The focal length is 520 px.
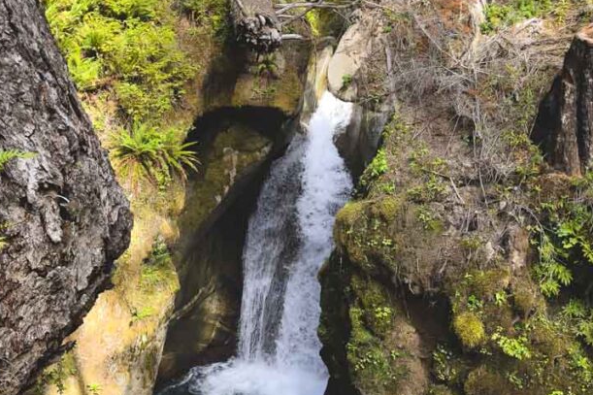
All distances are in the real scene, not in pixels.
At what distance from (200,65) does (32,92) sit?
14.8ft

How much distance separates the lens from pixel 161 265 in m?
6.41

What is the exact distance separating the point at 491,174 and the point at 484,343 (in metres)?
2.15

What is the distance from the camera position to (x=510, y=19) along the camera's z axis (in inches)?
336

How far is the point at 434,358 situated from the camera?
576 cm

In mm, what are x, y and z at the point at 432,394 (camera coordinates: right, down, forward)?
(1482, 2158, 5565)

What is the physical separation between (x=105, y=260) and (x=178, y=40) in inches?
183

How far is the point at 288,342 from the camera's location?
10083 millimetres

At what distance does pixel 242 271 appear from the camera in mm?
10345

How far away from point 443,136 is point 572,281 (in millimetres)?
2561

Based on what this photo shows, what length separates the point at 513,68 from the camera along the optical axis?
7.50 meters

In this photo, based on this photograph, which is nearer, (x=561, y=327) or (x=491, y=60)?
(x=561, y=327)

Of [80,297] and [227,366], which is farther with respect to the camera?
[227,366]

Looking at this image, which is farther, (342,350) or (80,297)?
(342,350)

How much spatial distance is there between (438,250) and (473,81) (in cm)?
287

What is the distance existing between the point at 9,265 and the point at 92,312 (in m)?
3.35

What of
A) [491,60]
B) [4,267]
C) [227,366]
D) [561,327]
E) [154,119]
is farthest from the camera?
[227,366]

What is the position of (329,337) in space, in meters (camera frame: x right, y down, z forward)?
(0.44, 1.90, 6.91)

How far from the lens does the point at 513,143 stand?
22.2 ft

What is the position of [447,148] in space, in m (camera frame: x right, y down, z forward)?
(2.02, -0.63, 7.07)

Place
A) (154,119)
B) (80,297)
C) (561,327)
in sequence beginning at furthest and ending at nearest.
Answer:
1. (154,119)
2. (561,327)
3. (80,297)

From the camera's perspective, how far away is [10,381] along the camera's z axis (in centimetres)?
251

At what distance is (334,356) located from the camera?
6.84 meters
